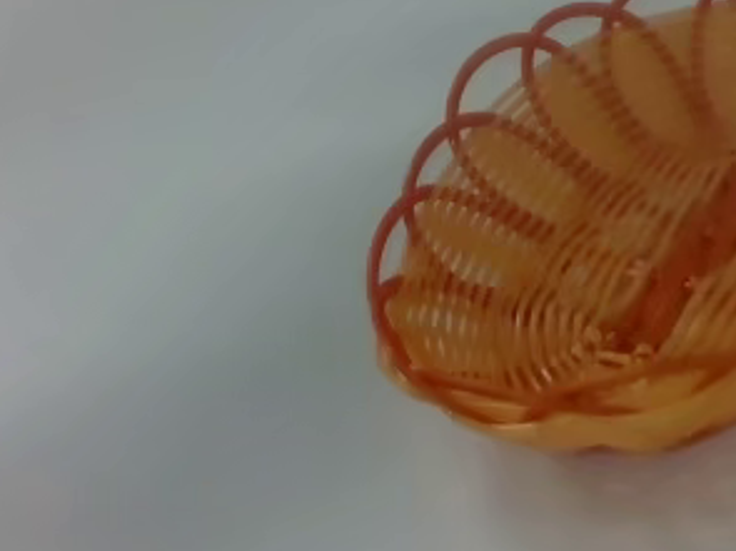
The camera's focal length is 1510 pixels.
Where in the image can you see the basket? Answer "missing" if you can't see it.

x=682, y=225

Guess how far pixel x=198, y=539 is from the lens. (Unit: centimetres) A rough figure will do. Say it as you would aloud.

thirty-seven centimetres

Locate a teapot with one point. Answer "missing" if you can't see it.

missing

